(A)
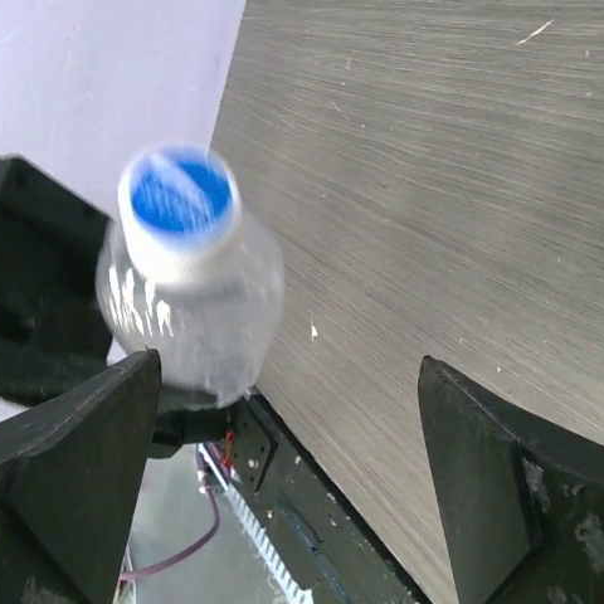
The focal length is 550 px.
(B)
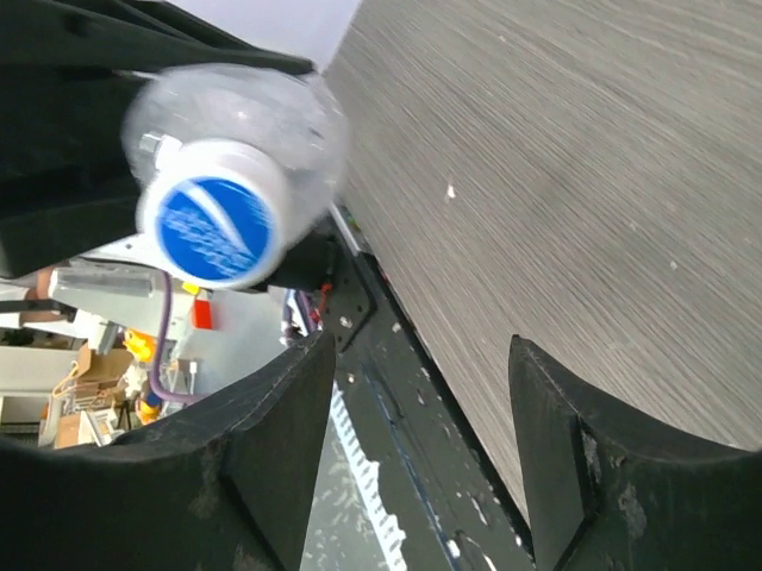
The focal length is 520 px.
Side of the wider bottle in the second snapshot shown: left.
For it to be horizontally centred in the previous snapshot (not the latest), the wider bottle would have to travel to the right.
